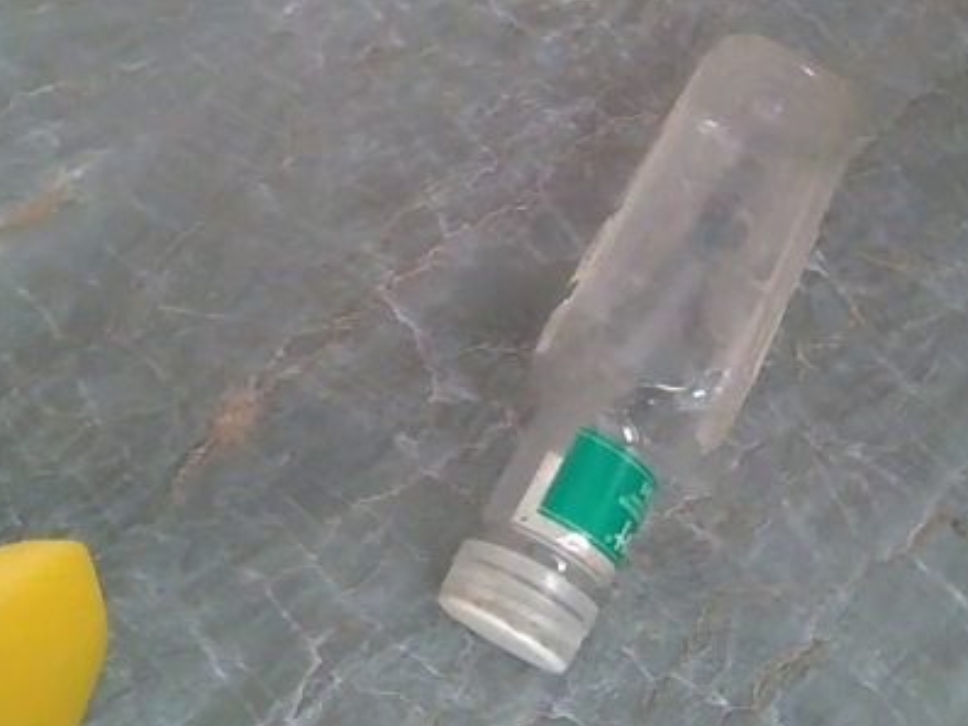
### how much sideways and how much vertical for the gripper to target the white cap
1.8 centimeters left, 11.7 centimeters down

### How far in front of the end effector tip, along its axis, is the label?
about 13.1 centimeters

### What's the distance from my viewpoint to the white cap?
about 24.3 centimeters

